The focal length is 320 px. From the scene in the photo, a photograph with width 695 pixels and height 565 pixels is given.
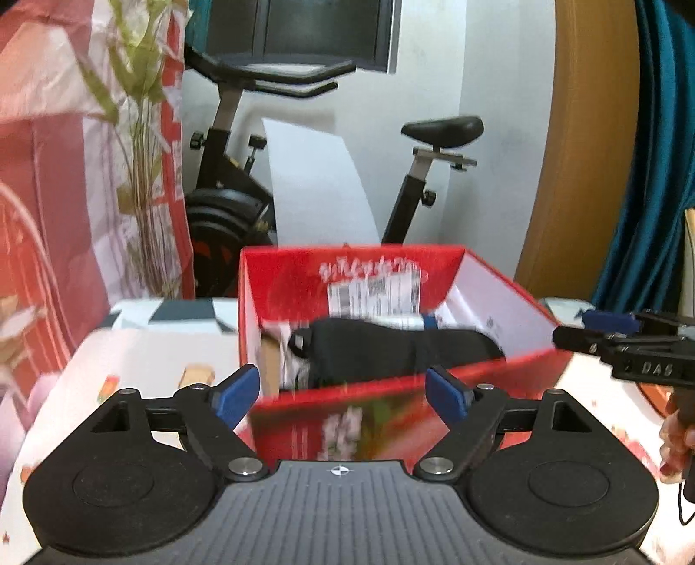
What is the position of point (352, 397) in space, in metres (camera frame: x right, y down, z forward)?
(0.007, 0.063, 0.190)

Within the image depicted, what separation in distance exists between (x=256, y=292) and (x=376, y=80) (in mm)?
995

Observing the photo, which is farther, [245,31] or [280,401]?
[245,31]

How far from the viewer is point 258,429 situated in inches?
7.31

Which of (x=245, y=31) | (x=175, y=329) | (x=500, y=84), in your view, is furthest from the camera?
(x=245, y=31)

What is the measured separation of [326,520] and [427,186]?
129.0 centimetres

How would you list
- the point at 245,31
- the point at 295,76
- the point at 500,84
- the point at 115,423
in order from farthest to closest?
the point at 245,31, the point at 500,84, the point at 295,76, the point at 115,423

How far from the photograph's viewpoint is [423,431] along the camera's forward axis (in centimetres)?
23.2

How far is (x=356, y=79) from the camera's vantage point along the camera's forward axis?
97.4cm

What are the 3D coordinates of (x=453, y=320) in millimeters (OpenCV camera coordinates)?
(159, 38, 434)

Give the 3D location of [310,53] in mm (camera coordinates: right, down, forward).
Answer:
(-117, -939, 1015)

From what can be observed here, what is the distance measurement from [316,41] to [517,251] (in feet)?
3.511

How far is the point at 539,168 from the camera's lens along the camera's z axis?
664mm

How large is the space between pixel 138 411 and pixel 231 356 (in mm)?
326

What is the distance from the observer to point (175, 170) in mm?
663

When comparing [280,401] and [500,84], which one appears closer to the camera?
[280,401]

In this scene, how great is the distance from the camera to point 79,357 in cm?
33.3

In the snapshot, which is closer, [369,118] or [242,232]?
[242,232]

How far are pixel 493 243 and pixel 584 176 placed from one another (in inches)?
14.59

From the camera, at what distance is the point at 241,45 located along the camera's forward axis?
3.172 ft

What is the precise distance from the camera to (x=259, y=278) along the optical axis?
0.376 meters

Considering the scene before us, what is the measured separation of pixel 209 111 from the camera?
2.993ft

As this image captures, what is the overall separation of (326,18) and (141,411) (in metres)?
1.422
